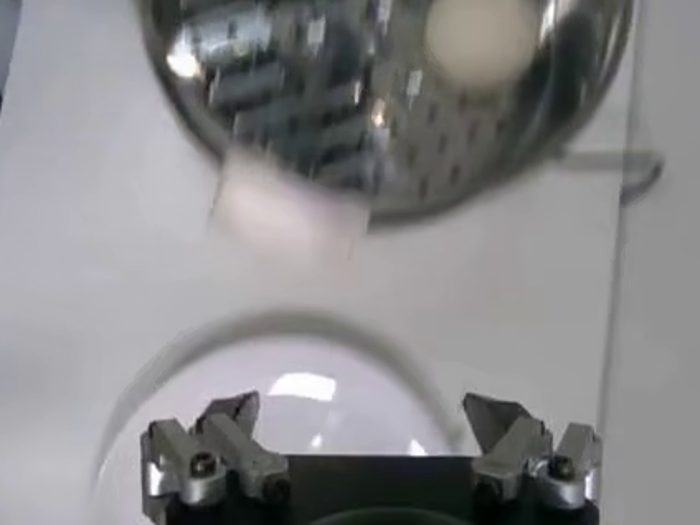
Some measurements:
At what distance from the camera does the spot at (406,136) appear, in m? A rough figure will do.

Close to 0.37 m.

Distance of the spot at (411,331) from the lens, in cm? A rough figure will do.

Close to 51 cm.

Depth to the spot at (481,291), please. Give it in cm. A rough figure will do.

53 cm.

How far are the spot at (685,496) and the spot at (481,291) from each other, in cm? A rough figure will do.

Just about 30 cm.

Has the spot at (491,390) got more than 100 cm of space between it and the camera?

No.

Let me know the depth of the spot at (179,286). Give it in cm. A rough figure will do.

About 47 cm from the camera.

